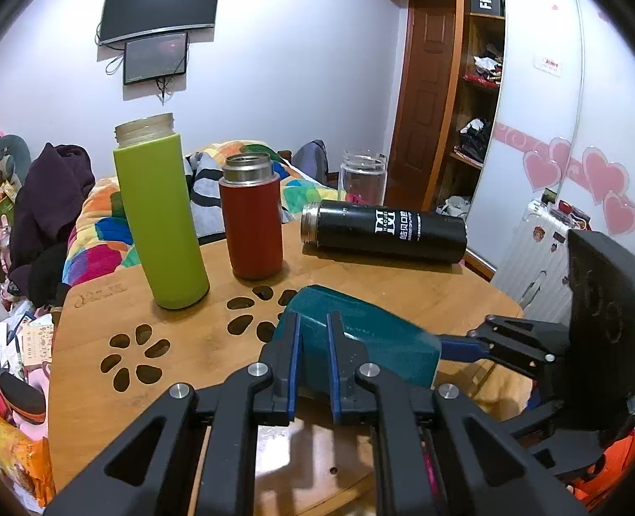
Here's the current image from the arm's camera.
Check the photo: how much farther is the spot at (254,123) than the spot at (243,86)?
Answer:
The spot at (254,123) is 21 cm farther back.
Length of the straight line joining the spot at (254,123) and the spot at (492,257)?
Answer:
Estimated: 179 cm.
Would the spot at (253,108) be more than 90 cm from the camera in this shot? Yes or no?
Answer:
Yes
The spot at (335,63) is how far from the camera?
Answer:
Close to 163 cm.
